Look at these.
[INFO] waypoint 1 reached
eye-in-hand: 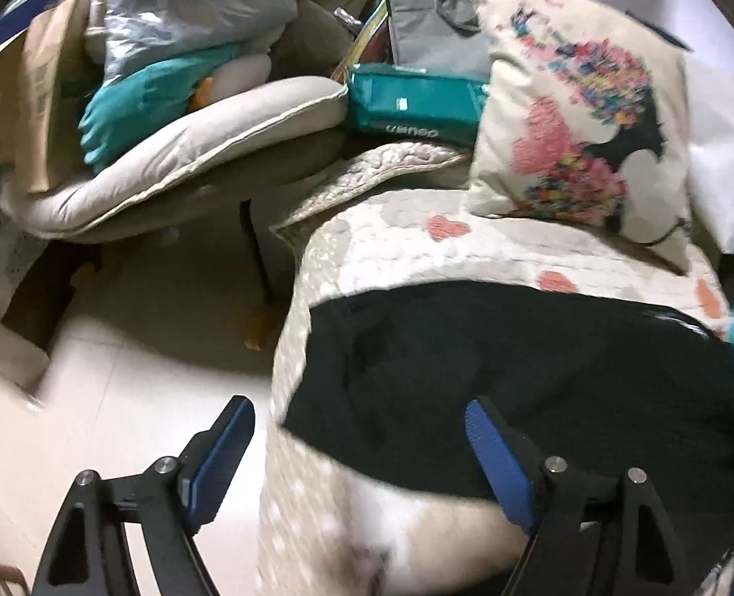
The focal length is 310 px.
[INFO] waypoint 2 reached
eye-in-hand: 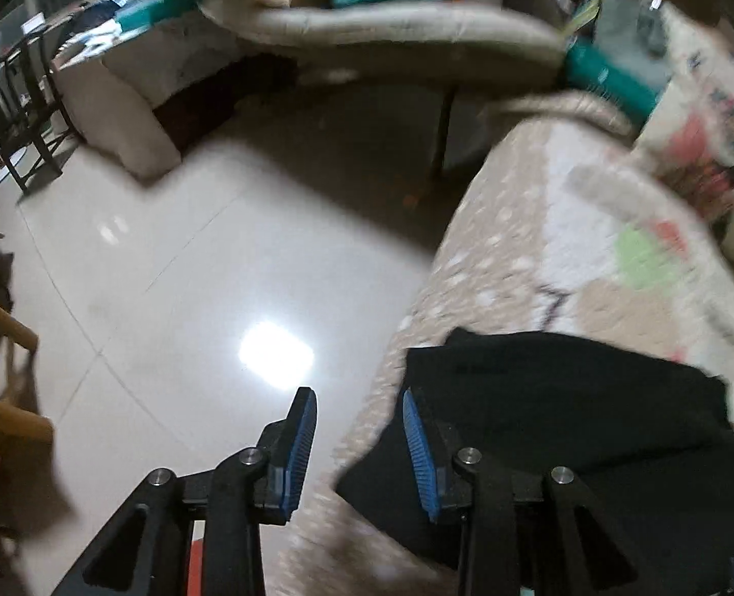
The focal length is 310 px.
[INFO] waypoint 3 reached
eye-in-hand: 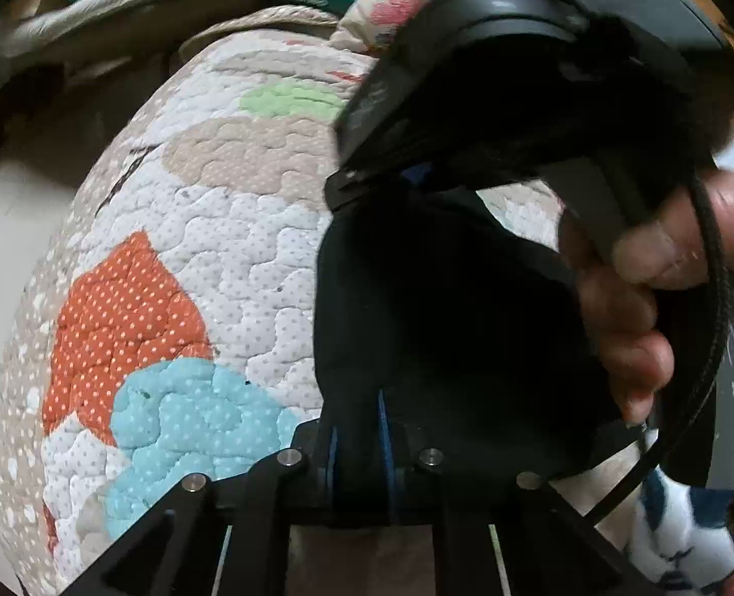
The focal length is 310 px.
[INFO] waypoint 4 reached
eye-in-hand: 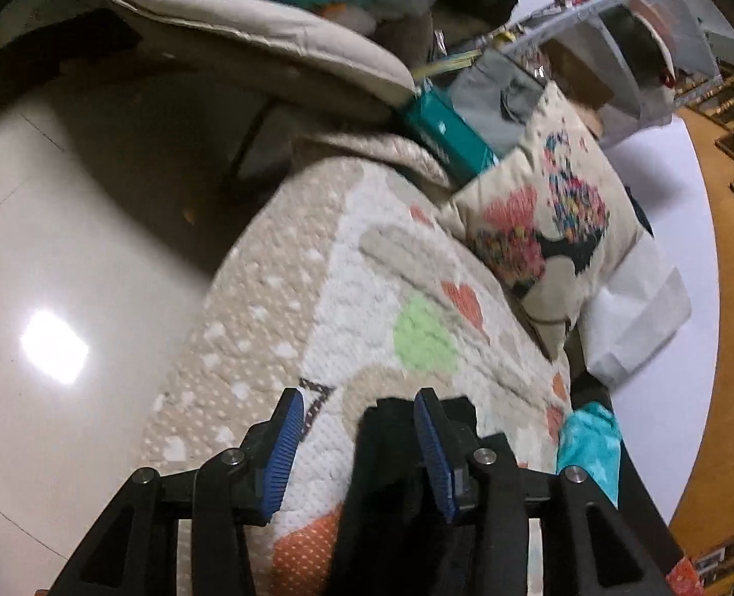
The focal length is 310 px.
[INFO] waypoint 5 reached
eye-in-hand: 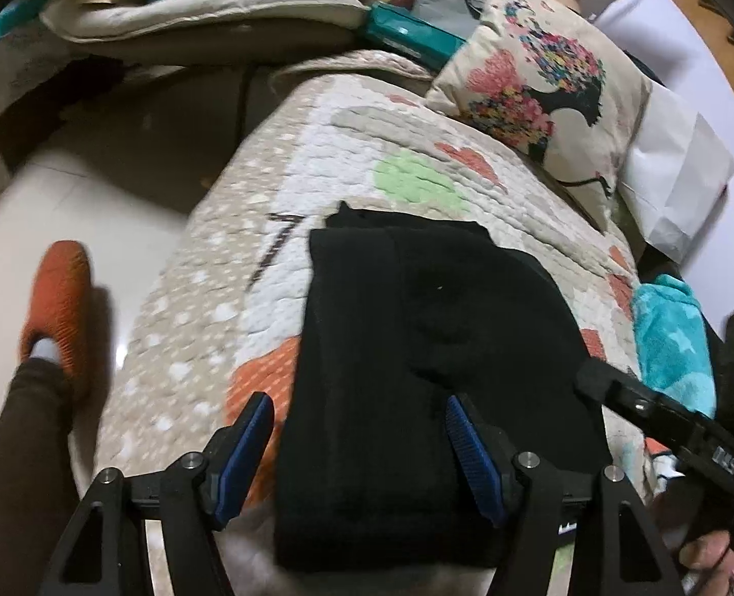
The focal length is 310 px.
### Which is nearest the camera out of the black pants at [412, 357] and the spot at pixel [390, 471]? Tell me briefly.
Going with the spot at pixel [390, 471].

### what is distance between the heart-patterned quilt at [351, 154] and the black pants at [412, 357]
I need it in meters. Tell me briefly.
0.202 meters

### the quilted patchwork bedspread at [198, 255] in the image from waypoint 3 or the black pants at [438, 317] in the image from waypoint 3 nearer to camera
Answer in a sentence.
The quilted patchwork bedspread is closer to the camera.

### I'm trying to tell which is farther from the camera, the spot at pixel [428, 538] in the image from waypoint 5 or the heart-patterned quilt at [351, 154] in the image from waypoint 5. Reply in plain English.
The heart-patterned quilt at [351, 154] in the image from waypoint 5, by depth.

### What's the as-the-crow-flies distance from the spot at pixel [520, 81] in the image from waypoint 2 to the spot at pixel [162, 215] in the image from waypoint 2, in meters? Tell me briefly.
About 0.795 meters apart.

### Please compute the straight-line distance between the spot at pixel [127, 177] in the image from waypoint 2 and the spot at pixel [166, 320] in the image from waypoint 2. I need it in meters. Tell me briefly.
Close to 0.584 meters.

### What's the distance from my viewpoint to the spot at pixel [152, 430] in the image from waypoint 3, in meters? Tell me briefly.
Roughly 0.089 meters from the viewpoint.

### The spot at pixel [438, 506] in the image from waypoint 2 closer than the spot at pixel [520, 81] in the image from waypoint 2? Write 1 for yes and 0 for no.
1

